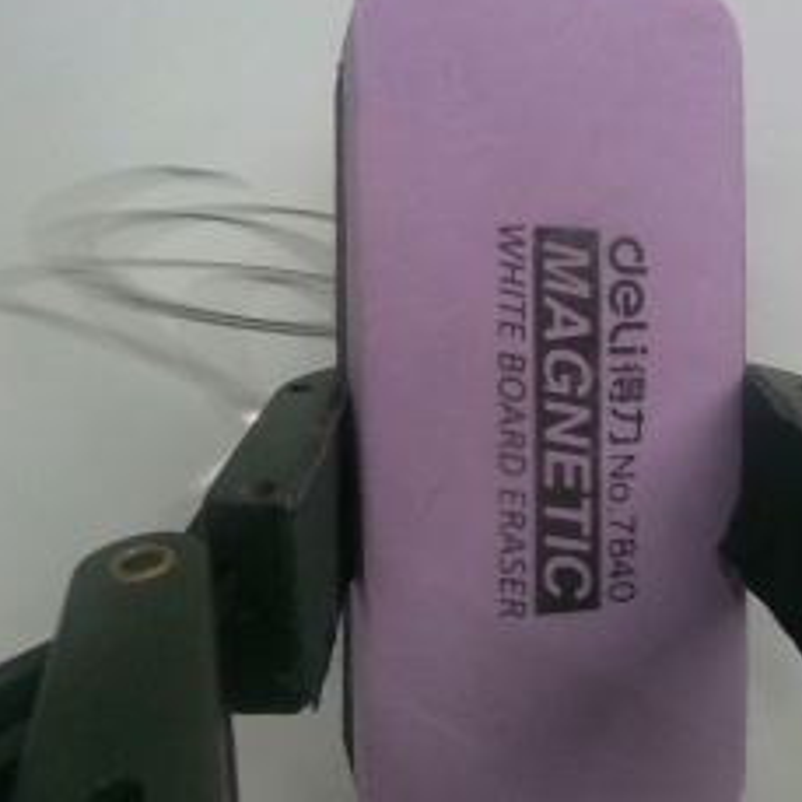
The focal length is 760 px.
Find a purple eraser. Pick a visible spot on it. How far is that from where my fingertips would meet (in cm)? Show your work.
Where the fingertips would meet: at (538, 425), depth: about 11.2 cm
Purple eraser: at (544, 78), depth: about 8.5 cm
Ahead = object depth - fingertip depth = 8.5 - 11.2 = -2.7 cm
Right of the fingertips: about -0.1 cm
Down from the fingertips: about -4.0 cm
Straight-line distance = sqrt(ahead^2 + right^2 + down^2) = sqrt((-2.7)^2 + (-0.1)^2 + (-4.0)^2) = 4.8 cm
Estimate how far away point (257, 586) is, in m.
0.068
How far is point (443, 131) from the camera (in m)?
0.083
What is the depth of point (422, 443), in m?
0.084
